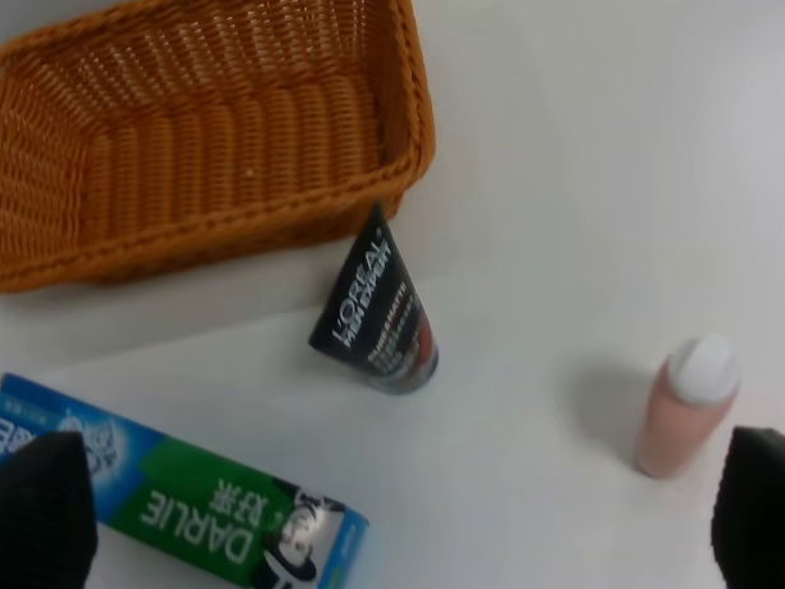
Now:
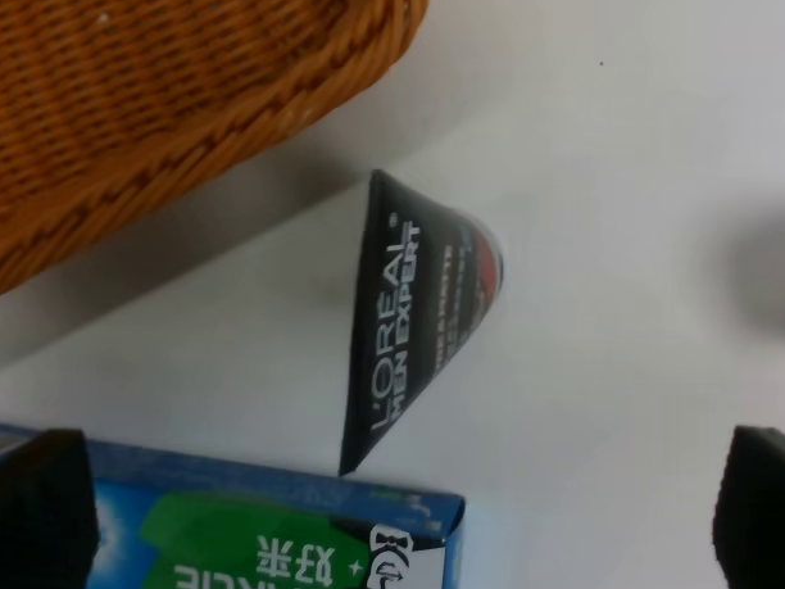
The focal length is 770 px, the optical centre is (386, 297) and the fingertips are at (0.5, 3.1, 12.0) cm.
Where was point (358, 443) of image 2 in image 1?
[323, 336]
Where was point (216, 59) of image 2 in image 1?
[303, 185]
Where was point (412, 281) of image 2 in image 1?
[379, 277]
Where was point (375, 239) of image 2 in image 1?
[366, 236]
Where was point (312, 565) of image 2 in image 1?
[248, 508]
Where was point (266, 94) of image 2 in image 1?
[331, 188]
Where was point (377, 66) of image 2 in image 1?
[393, 188]
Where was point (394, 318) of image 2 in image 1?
[363, 286]
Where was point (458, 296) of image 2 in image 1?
[402, 323]
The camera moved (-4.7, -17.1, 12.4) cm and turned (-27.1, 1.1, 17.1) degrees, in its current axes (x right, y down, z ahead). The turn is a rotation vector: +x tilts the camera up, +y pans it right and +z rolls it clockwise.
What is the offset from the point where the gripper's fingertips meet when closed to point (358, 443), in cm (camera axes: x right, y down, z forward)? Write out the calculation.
Same point in image 1: (323, 336)
Lens distortion: small
With the camera's turn undone = (323, 336) rotated by (27.1, -1.1, -17.1) degrees = (259, -21)
Disparity in y = -21 - 443 = -464 px
Pixels from centre = -21 - 297 = -318 px
Depth = (focal length * move down - pixels from centre * move ahead) / disparity = (770 * (-17.1) - (-318) * 12.4) / (-464) = (-13167 - (-3943.2)) / (-464) = -9223.8 / (-464) = 19.9 cm
Right of the camera = (x - centre x) * depth / focal length = (358 - 386) * 19.9 / 770 = -0.7 cm
Down from the camera = (y - centre y) * depth / focal length = (443 - 297) * 19.9 / 770 = 3.8 cm
Offset = (right, down, depth) - fingertips = (-0.7, 3.8, 19.9) - (0.5, 3.1, 12.0) = (-1.2, 0.7, 7.9) cm
Between the fingers? no
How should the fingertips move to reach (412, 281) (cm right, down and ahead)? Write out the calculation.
Same point in image 1: (379, 277)
Lens distortion: small
With the camera's turn undone = (379, 277) rotated by (27.1, -1.1, -17.1) degrees = (296, -110)
Disparity in y = -110 - 281 = -391 px
Pixels from centre = -110 - 297 = -407 px
Depth = (focal length * move down - pixels from centre * move ahead) / disparity = (770 * (-17.1) - (-407) * 12.4) / (-391) = (-13167 - (-5046.8)) / (-391) = -8120.2 / (-391) = 20.8 cm
Right of the camera = (x - centre x) * depth / focal length = (412 - 386) * 20.8 / 770 = 0.7 cm
Down from the camera = (y - centre y) * depth / focal length = (281 - 297) * 20.8 / 770 = -0.4 cm
Offset = (right, down, depth) - fingertips = (0.7, -0.4, 20.8) - (0.5, 3.1, 12.0) = (0.2, -3.5, 8.8) cm
Between the fingers? no
